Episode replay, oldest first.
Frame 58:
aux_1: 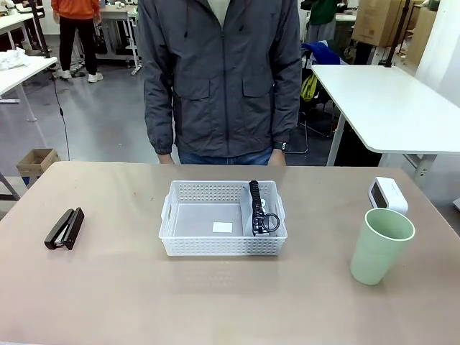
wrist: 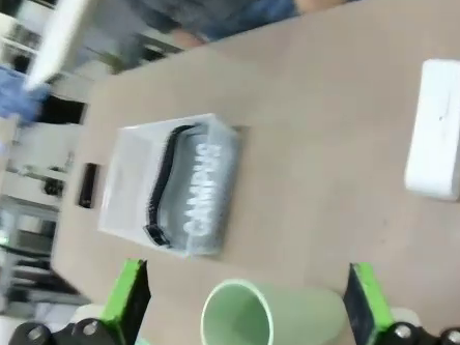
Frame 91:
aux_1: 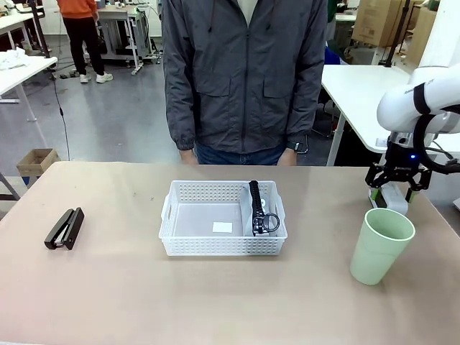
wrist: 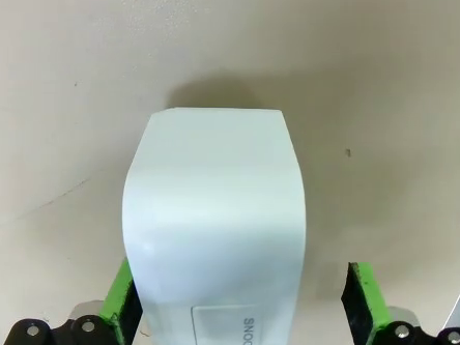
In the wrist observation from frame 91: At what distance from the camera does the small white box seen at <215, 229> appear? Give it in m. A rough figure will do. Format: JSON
{"estimate_m": 0.09}
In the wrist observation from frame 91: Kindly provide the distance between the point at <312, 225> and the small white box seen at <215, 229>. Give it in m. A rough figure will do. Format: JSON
{"estimate_m": 0.08}
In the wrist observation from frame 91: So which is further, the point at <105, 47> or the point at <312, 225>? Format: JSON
{"estimate": "point at <312, 225>"}
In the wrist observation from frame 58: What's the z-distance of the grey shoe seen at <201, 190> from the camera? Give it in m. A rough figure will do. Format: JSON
{"estimate_m": 0.55}
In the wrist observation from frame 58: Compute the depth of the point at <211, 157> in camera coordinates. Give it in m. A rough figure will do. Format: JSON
{"estimate_m": 0.55}
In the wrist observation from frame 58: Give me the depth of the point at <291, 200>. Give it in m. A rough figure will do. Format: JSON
{"estimate_m": 0.53}
